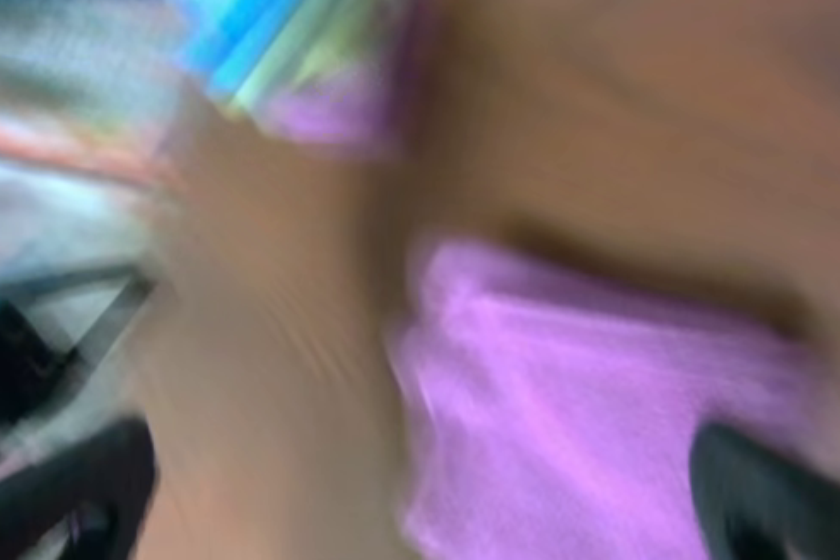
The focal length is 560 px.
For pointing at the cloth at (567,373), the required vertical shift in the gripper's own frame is down.
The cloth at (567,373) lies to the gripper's right.
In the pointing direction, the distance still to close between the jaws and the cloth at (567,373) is 0.10 m.
